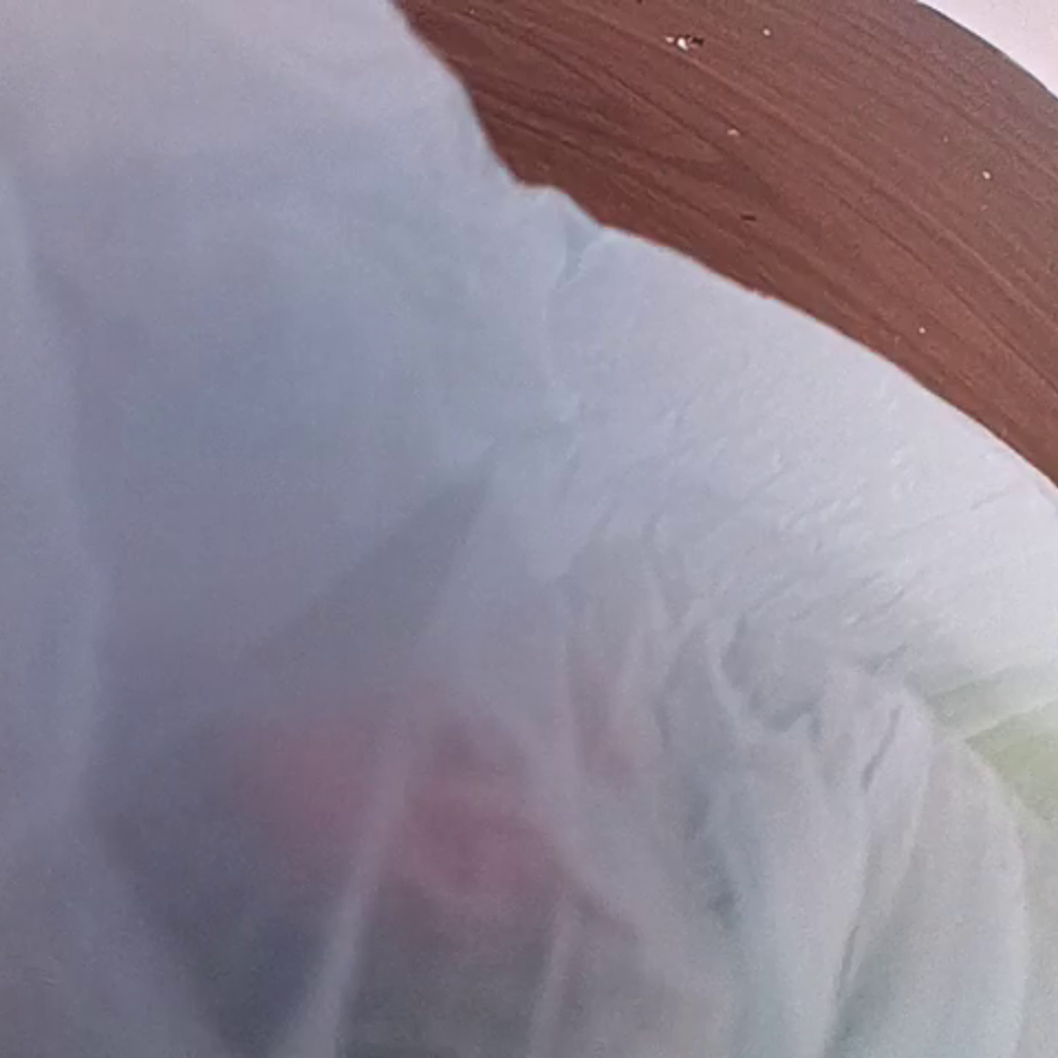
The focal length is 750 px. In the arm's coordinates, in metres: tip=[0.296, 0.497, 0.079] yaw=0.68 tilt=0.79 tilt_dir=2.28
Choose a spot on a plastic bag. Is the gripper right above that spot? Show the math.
Plastic bag: pixel (369, 664)
Where the gripper would land: (440, 884)
Error right in the picture ≈ -0.016 m
Error up in the picture ≈ 0.049 m
Picture right, in the arm's axes = (cos(yaw), sin(yaw)) = (cos(0.68), sin(0.68)) = (0.778, 0.629)
Picture up, in the arm's axes = (-sin(yaw), cos(yaw)) = (-0.629, 0.778)
Move = error right × picture right + error up × picture up = -0.016 × (0.778, 0.629) + 0.049 × (-0.629, 0.778) = (-0.043, 0.028) m
Goal = tip + move = (0.296, 0.497) + (-0.043, 0.028) = (0.253, 0.525) m
Distance to move = √((-0.043)² + 0.028²) = 0.051 m
Lined up (within 0.02 m)? 0.051 ≥ 0.02, so no
